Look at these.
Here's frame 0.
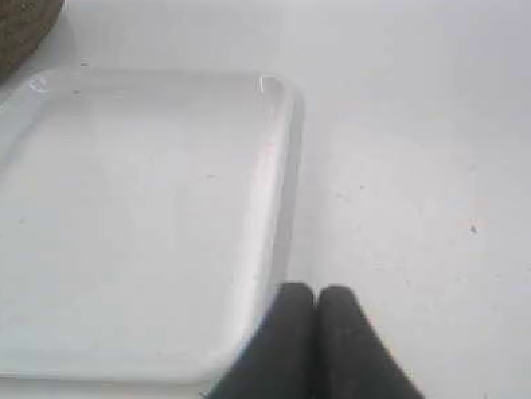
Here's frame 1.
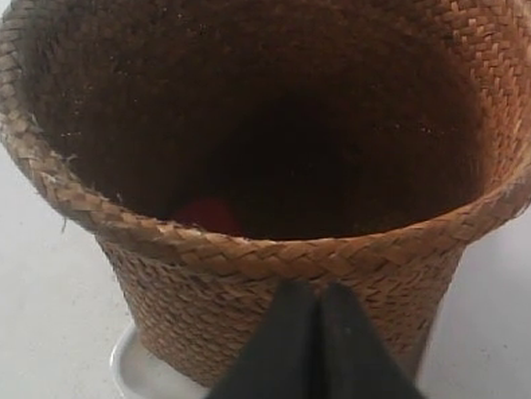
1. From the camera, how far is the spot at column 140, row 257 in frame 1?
23.9 cm
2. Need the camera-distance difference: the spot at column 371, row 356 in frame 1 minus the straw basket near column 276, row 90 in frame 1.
-39.6 cm
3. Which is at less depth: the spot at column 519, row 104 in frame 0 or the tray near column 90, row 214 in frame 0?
the tray near column 90, row 214 in frame 0
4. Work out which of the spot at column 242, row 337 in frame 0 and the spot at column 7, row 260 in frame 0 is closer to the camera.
the spot at column 242, row 337 in frame 0
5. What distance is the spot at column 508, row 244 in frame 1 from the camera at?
50.7 cm
